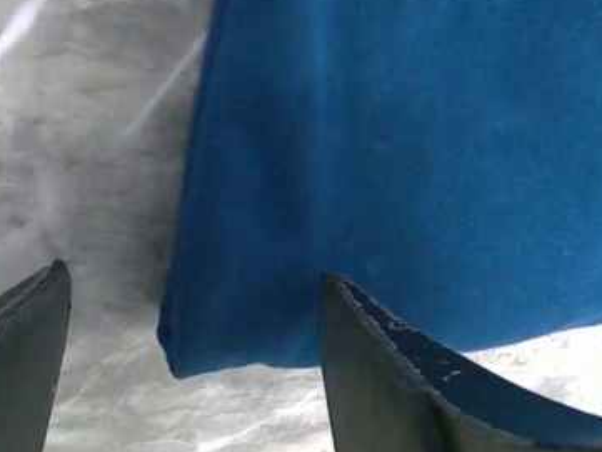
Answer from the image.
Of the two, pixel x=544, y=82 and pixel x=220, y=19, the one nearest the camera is pixel x=220, y=19.
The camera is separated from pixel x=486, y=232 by 17.6 cm.
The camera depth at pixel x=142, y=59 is 12.6 cm.
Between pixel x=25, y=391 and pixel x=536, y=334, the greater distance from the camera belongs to pixel x=536, y=334.
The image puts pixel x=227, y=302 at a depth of 15.7 cm.
